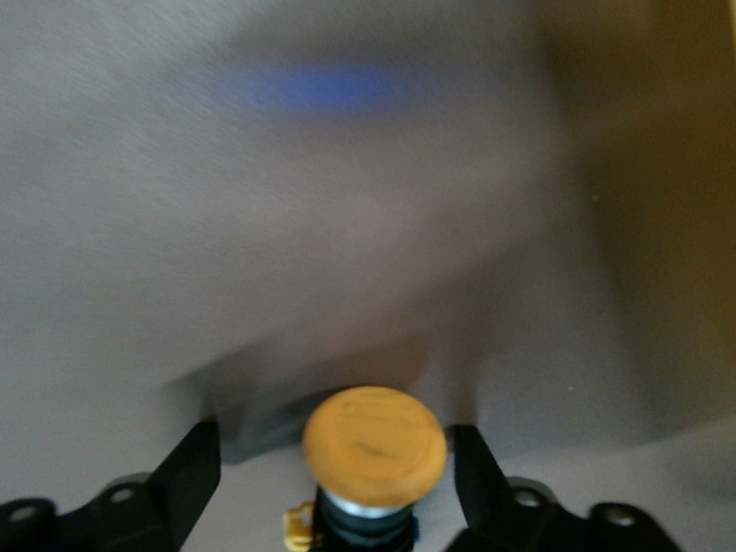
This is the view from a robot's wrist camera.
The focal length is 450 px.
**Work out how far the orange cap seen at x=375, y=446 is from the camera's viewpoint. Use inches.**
Depth: 4.6 in.

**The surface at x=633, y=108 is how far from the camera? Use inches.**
About 4.0 in from the camera.

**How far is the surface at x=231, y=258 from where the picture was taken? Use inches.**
It's roughly 4.8 in from the lens.

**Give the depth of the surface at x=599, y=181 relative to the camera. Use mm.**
109 mm, roughly.

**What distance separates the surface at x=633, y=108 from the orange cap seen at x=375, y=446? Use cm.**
Around 10.4 cm, point to point.

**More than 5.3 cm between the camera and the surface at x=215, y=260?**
yes

